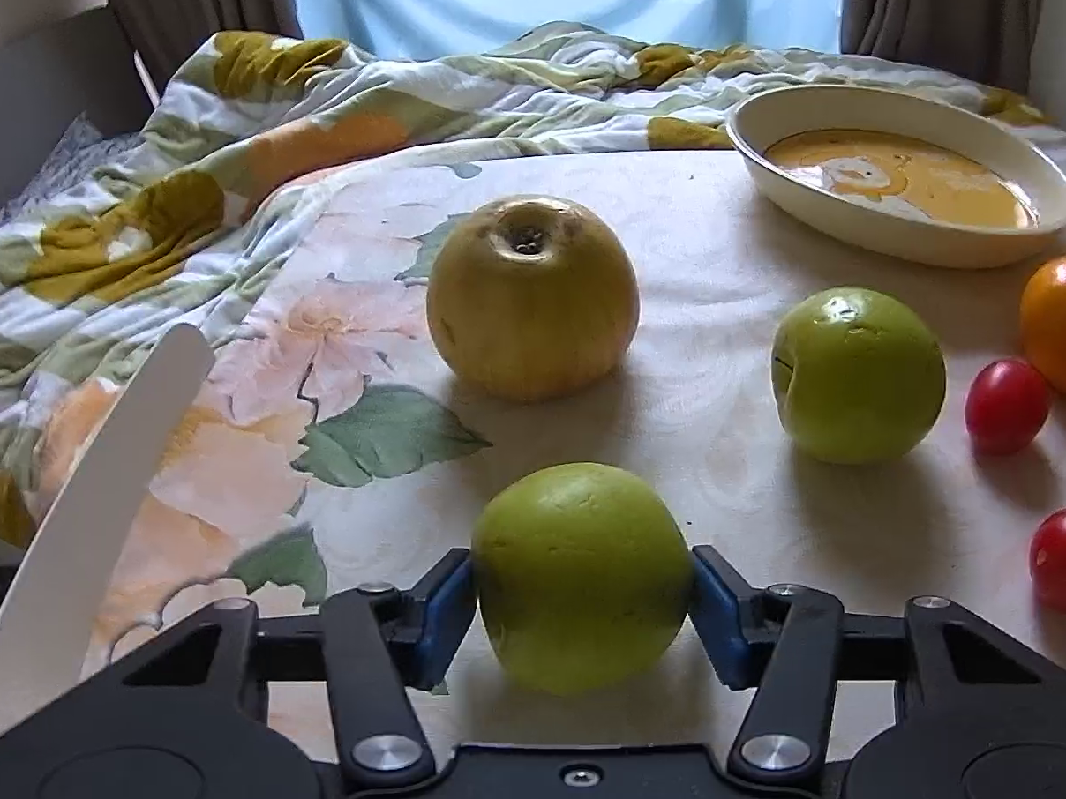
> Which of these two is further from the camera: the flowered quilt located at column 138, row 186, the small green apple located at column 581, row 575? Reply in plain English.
Checking the flowered quilt located at column 138, row 186 against the small green apple located at column 581, row 575, the farther from the camera turns out to be the flowered quilt.
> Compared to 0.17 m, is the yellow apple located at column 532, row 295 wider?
no
